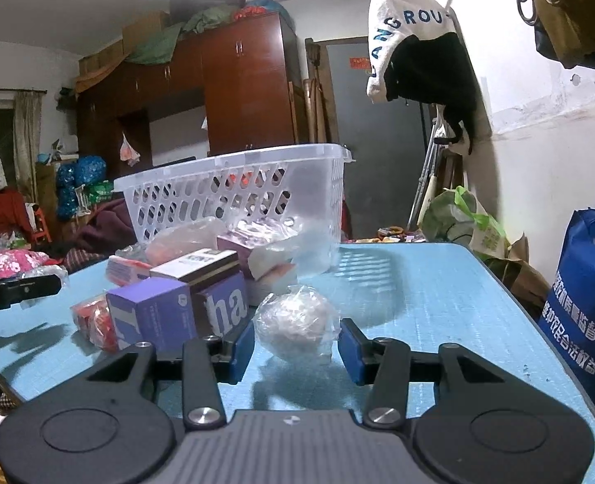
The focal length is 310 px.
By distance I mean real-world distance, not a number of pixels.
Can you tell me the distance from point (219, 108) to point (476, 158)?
7.008ft

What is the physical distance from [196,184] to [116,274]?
120 mm

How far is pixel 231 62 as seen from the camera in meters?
2.349

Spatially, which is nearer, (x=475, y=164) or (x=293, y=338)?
(x=293, y=338)

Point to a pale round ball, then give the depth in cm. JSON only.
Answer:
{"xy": [296, 326], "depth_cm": 12.2}

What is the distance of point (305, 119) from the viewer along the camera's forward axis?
2.609 m

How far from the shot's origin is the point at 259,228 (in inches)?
10.38

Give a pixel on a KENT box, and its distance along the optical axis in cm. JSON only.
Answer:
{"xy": [195, 266], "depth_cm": 19.3}

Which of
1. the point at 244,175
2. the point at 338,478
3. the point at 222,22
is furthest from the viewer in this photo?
the point at 222,22

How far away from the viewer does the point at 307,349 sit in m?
0.120

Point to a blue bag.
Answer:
(588, 299)

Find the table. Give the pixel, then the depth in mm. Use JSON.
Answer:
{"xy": [444, 299], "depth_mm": 229}

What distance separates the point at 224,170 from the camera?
11.00 inches

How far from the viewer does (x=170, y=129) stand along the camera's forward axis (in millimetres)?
3124

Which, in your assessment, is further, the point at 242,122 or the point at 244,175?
the point at 242,122

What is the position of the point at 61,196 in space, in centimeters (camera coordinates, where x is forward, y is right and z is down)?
(270.3, -268.5, -54.8)

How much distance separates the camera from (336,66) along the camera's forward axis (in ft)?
8.079

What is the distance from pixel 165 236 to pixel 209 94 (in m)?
2.661

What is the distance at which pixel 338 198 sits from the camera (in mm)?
348

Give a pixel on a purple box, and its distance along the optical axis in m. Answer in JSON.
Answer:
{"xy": [152, 311], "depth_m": 0.146}

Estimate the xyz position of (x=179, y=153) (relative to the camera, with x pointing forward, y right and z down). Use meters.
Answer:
(3.169, -1.317, -0.999)

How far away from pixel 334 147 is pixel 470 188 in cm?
135.8
